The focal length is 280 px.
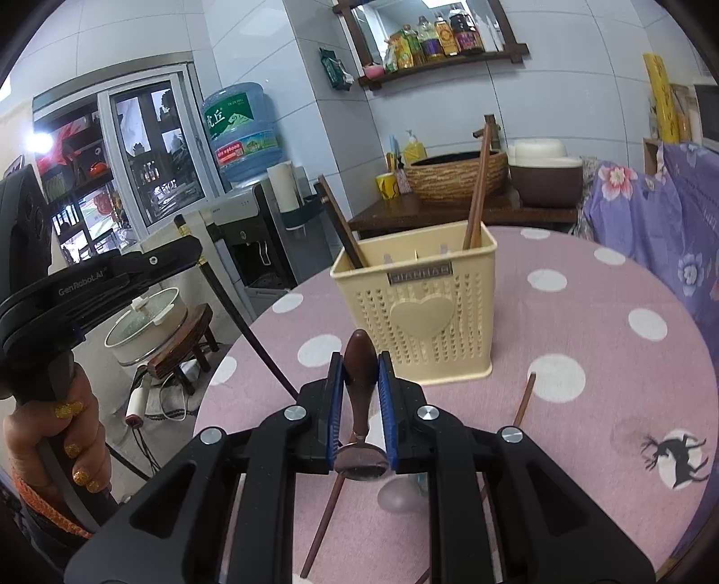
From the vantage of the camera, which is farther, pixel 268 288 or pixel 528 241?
pixel 268 288

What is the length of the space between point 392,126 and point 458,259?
47.08 inches

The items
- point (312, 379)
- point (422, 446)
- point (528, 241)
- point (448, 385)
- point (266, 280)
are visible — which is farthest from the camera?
point (266, 280)

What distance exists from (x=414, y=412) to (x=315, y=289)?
51.9 cm

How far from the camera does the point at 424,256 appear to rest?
0.917ft

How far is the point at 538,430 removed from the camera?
195mm

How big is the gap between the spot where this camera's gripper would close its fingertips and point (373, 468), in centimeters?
5.0

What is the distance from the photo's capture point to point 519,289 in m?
0.382

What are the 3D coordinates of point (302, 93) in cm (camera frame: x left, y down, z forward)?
(21.7, -74.0, 83.0)

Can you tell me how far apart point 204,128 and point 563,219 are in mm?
1419

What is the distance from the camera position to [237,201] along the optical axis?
0.886 meters

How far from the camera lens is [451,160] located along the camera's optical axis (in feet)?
3.309

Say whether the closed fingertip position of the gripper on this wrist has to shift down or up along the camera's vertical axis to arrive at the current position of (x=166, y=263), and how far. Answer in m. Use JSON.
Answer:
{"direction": "up", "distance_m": 0.053}

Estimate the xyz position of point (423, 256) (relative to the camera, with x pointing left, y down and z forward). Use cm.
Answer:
(-6.6, -3.5, 28.0)

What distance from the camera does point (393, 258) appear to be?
11.30 inches

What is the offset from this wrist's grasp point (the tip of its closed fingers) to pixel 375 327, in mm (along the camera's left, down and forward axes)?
(-14, -2, 129)

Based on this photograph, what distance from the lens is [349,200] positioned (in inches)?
40.61

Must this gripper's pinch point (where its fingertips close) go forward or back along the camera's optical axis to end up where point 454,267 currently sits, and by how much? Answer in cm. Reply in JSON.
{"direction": "forward", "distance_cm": 8.1}

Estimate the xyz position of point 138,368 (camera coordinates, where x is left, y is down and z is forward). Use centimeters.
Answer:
(55.4, 19.5, 50.5)

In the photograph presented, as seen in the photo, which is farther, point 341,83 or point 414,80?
point 414,80

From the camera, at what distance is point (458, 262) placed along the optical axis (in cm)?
20.8

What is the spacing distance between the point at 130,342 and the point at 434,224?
93.1cm

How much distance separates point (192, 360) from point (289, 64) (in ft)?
3.509

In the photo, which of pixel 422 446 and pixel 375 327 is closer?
pixel 422 446

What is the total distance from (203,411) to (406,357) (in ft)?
1.024

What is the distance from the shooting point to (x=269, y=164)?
0.942m

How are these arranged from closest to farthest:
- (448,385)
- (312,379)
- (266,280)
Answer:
(448,385), (312,379), (266,280)
